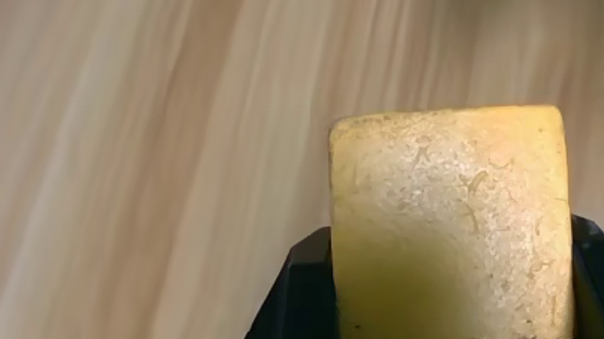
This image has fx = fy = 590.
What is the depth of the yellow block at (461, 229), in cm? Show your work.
Physical span ≈ 4.0 cm
Edge pixels: (331, 237), (569, 223)
Span in the image = √((569 - 331)² + (237 - 223)²) = 238 px
Depth = focal length × physical span / span in the image = 590 × 4.0 / 238 = 9.9 cm
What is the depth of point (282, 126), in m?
0.31
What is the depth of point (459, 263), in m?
0.10
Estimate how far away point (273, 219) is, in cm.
29.7
